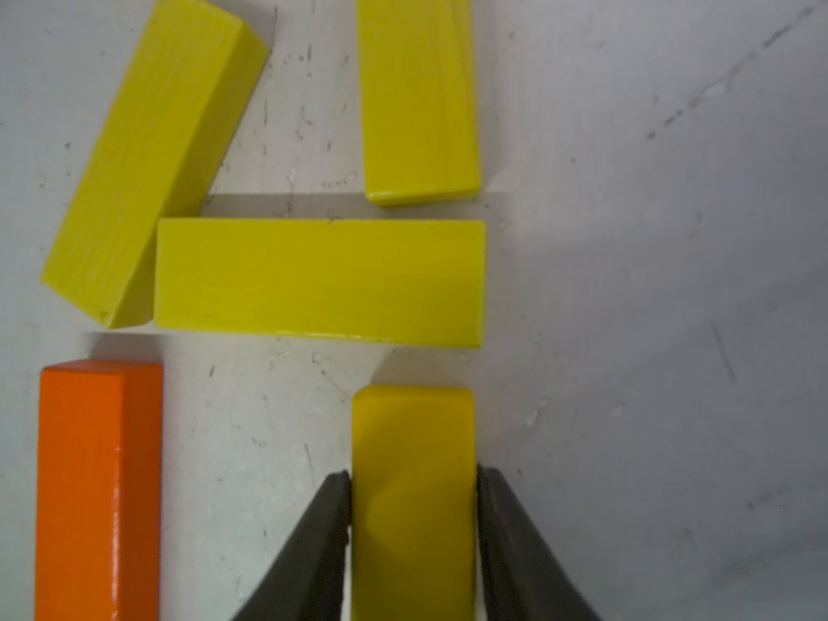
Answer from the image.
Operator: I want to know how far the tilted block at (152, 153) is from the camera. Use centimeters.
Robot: Somewhere near 10.6 cm.
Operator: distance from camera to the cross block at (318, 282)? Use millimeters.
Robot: It's about 97 mm away.
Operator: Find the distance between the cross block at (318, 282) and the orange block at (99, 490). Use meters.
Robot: My estimate is 0.086 m.
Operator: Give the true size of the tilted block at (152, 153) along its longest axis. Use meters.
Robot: close to 0.089 m
